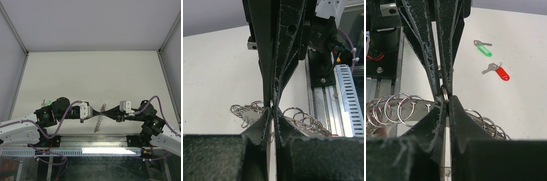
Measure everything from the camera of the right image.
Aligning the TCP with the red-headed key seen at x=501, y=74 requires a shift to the right.
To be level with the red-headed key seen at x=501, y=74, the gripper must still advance 26.1 cm.
